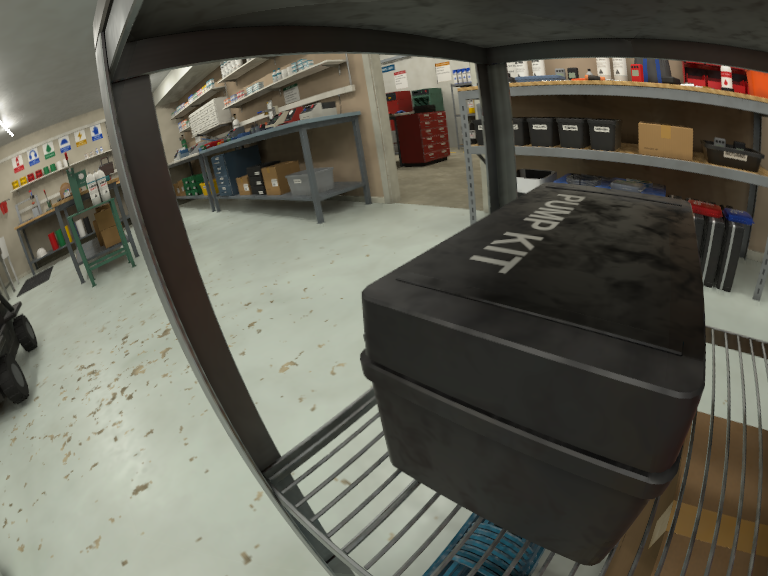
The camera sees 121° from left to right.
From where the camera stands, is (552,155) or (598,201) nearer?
(598,201)

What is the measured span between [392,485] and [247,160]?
4.42 m

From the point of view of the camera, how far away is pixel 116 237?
10.453 ft

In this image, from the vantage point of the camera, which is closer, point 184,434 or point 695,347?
point 695,347

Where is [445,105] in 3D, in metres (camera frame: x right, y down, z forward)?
(1.308, -3.881, 7.026)

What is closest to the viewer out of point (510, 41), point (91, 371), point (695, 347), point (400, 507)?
point (695, 347)

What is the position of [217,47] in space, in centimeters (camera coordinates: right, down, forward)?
(-13.3, -19.3, 22.7)

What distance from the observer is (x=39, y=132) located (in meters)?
4.07

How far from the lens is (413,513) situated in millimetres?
725

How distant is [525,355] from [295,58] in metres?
4.14

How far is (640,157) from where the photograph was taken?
1.30 metres

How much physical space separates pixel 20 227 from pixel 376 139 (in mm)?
6038

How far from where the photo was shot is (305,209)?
3.71m

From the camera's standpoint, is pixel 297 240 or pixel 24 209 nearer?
pixel 297 240

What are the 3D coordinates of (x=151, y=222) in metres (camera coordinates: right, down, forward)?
(-0.175, -0.049, 0.234)

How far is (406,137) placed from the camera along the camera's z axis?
16.811 ft

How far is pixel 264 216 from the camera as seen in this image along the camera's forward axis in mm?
3778

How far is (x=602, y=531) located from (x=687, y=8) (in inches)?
17.42

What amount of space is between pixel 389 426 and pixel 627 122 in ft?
7.50

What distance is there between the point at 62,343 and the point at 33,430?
3.164 feet

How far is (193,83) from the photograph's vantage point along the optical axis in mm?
4962

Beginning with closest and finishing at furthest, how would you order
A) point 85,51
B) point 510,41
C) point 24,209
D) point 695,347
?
point 695,347
point 510,41
point 85,51
point 24,209

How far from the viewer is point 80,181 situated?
259.4 centimetres
